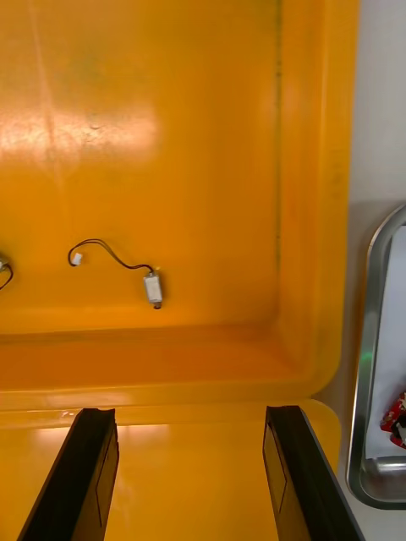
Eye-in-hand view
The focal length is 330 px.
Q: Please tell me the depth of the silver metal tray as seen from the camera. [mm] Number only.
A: 281
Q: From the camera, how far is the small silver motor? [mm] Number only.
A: 238
